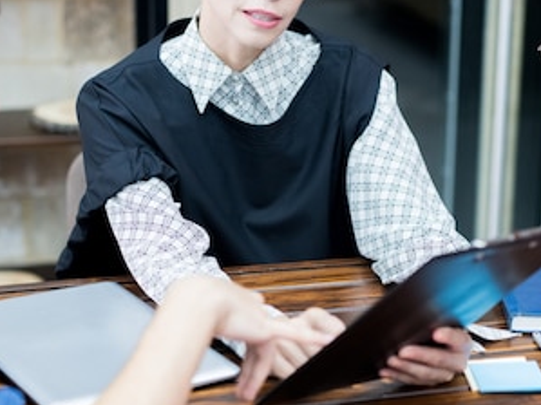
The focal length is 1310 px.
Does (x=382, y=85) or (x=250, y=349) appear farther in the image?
(x=382, y=85)

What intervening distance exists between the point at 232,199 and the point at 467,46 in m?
1.87

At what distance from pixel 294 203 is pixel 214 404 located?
680 mm

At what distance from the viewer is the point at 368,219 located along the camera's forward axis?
2.08 metres

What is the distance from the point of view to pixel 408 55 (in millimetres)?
3875

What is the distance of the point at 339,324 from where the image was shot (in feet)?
4.90

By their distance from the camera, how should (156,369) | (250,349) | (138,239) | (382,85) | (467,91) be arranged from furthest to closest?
(467,91)
(382,85)
(138,239)
(250,349)
(156,369)

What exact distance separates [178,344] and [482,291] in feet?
1.08

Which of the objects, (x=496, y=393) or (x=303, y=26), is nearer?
(x=496, y=393)

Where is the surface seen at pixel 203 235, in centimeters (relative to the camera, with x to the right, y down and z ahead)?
(-10, 5, 191)

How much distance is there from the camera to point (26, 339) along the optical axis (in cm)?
164

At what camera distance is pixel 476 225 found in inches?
152

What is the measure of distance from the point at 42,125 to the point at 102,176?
4.93 ft

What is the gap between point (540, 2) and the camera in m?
3.62

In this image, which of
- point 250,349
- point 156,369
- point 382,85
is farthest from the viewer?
point 382,85

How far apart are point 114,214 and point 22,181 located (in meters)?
1.84

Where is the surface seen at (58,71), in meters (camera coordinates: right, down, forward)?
(-0.58, -0.36, 3.59)

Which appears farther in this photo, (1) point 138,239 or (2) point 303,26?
(2) point 303,26

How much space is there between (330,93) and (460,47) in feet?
5.72

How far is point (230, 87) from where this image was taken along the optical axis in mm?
2076

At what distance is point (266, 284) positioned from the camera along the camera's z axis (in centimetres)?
186

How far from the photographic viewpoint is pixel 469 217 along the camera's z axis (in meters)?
3.91

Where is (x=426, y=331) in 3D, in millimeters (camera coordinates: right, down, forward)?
(170, 141, 1421)
